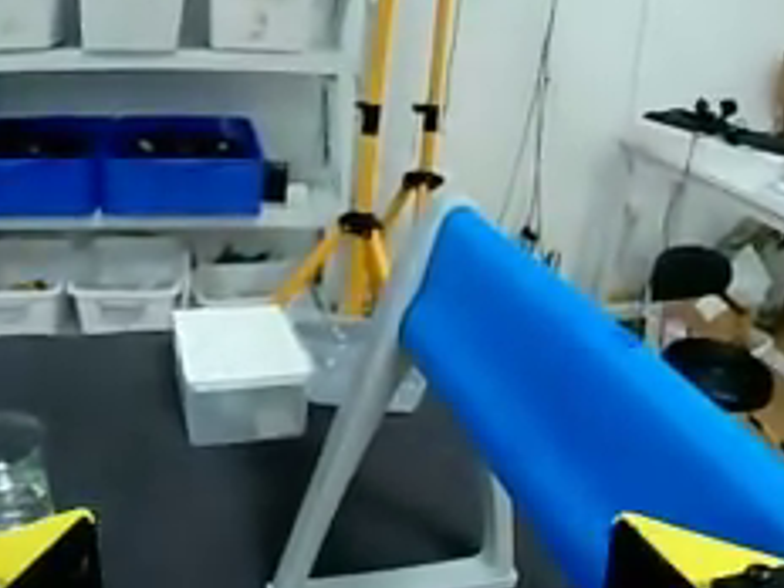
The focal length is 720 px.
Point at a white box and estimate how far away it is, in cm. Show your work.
Pixel: (248, 370)
Edges: (180, 380), (311, 364)
Span in the image = sqrt((311 - 180)^2 + (380 - 364)^2) = 132 px
Physical span ≈ 10.7 cm
Depth = focal length * physical span / span in the image = 720 * 10.7 / 132 = 58.4 cm
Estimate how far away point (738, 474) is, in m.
0.149
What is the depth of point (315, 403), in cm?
64.4
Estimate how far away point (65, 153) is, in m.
1.903
